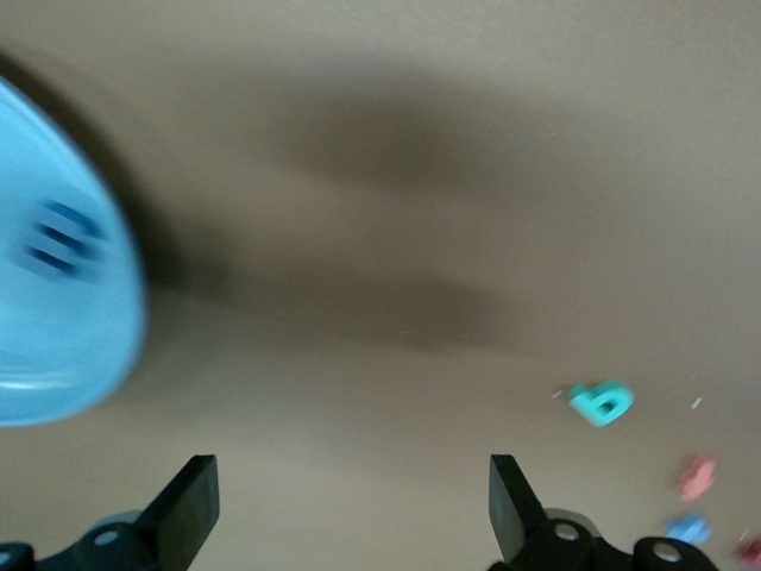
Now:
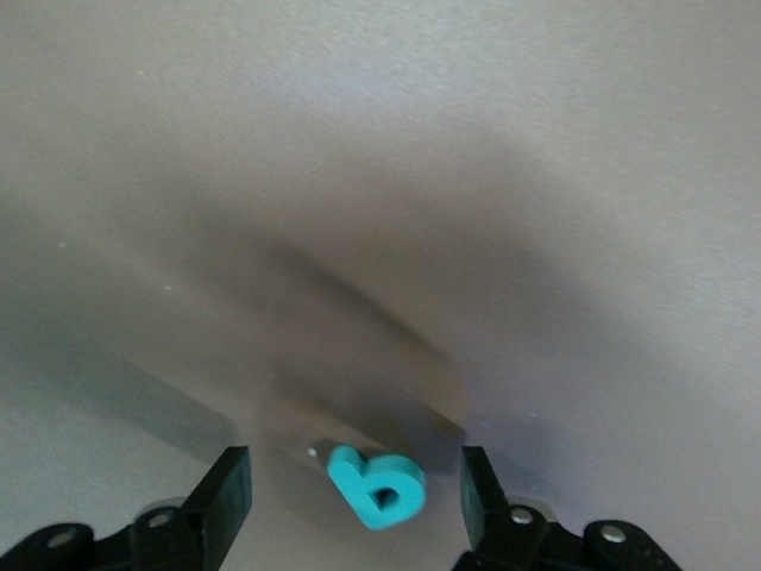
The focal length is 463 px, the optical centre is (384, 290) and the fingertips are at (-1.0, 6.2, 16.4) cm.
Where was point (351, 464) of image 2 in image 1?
[584, 394]
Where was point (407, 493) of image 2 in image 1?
[621, 401]
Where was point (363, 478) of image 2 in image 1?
[593, 400]
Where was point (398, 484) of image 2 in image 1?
[617, 397]
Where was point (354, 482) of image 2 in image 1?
[591, 403]
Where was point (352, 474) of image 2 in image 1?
[589, 399]
